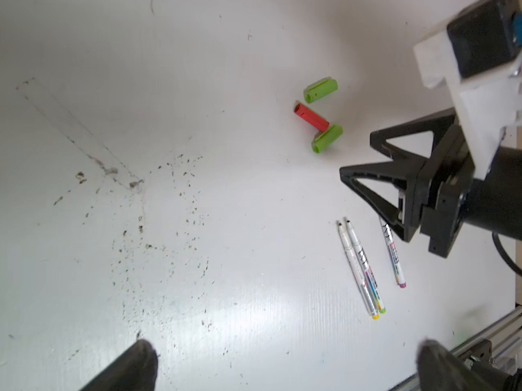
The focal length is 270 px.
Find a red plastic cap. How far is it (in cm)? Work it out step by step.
Position in the image: (316, 121)
Endpoints: (295, 106), (327, 128)
Apparent span = sqrt((327 - 295)^2 + (128 - 106)^2) = 39 px
Actual span ≈ 4.0 cm
Depth = focal length * actual span / apparent span = 270 * 4.0 / 39 = 27.7 cm
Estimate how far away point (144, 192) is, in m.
0.198
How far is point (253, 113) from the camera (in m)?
0.245
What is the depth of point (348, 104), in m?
0.310
